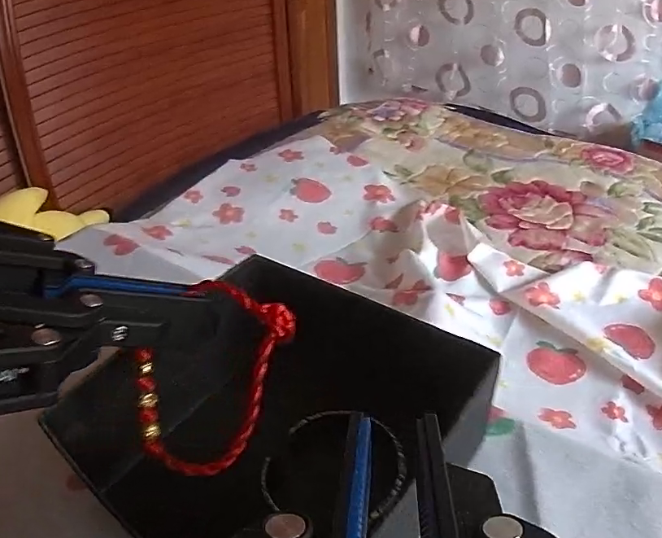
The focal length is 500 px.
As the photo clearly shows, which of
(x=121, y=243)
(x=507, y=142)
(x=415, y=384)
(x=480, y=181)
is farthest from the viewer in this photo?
(x=507, y=142)

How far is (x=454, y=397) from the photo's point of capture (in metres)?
0.179

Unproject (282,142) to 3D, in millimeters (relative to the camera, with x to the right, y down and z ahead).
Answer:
(-113, -286, 1108)

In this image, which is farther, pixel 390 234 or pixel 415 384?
pixel 390 234

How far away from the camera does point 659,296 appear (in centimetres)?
66.3

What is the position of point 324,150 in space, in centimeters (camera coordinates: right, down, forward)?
(-1.6, -25.7, 107.4)

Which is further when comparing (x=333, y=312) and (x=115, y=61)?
(x=115, y=61)

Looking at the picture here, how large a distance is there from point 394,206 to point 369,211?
0.180 feet

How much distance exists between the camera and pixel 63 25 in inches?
28.99

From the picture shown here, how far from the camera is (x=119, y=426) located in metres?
0.195

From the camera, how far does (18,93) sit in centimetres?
70.6

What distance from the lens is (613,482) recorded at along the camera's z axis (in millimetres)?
173

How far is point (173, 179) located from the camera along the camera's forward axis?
1019 millimetres

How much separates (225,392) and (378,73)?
213.5 cm

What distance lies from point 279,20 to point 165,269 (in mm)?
1031

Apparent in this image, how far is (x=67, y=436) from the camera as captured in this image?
0.171 m

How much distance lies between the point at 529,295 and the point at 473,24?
151.1 cm

